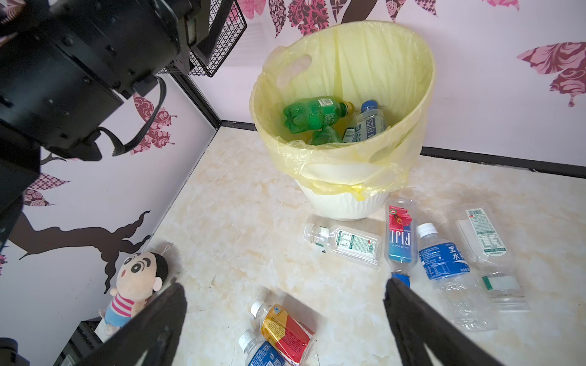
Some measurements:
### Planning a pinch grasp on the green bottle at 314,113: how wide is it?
6.0 cm

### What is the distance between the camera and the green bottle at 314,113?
42.1 cm

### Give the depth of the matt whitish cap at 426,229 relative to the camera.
39.5 cm

